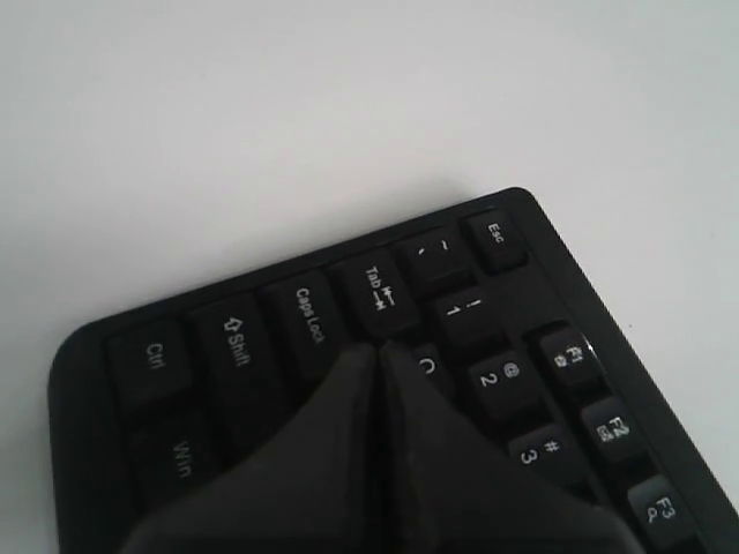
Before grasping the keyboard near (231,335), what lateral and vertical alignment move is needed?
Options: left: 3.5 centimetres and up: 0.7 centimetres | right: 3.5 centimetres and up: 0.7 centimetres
left: 3.5 centimetres and up: 0.7 centimetres
